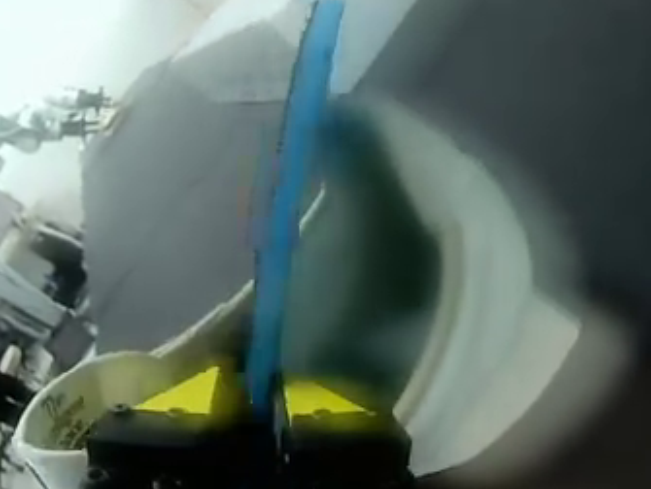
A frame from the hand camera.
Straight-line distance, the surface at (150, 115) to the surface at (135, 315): 79.9 centimetres.
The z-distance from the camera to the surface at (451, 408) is 15.3 centimetres.
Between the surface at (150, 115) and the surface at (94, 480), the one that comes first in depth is the surface at (94, 480).
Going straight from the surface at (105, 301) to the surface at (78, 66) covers 416.9 centimetres.
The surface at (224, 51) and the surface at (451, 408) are 41.1 centimetres apart.
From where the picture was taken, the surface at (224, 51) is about 40.8 centimetres away.
